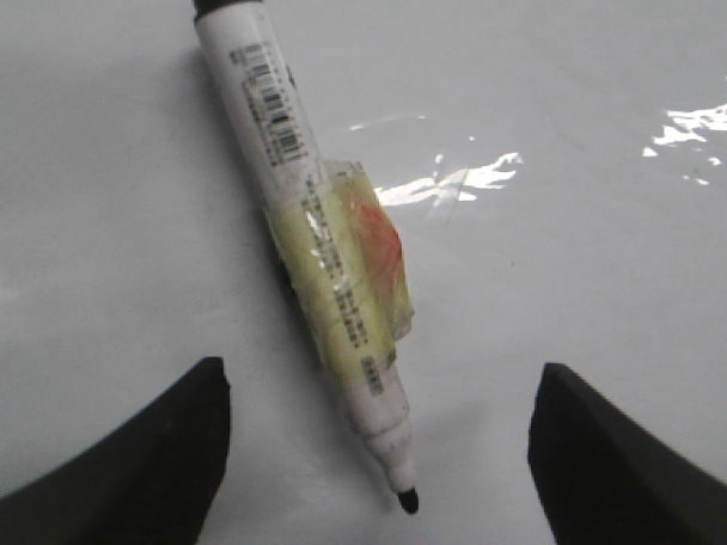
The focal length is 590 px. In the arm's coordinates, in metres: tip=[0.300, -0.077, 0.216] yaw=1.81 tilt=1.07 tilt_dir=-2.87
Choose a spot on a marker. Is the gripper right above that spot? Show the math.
Marker: pixel (309, 222)
Going straight down, the gripper lands at: (383, 463)
Offset right in the image ≈ -0.016 m
Offset up in the image ≈ 0.036 m
Image right, in the arm's axes = (cos(yaw), sin(yaw)) = (cos(1.81), sin(1.81)) = (-0.237, 0.972)
Image up, in the arm's axes = (-sin(yaw), cos(yaw)) = (-0.972, -0.237)
Move = offset right × image right + offset up × image up = -0.016 × (-0.237, 0.972) + 0.036 × (-0.972, -0.237) = (-0.031, -0.024) m
New position = tip + move = (0.300, -0.077) + (-0.031, -0.024) = (0.269, -0.101) m
Length of the move = √((-0.031)² + (-0.024)²) = 0.039 m
Lined up (within 0.02 m)? 0.039 ≥ 0.02, so no
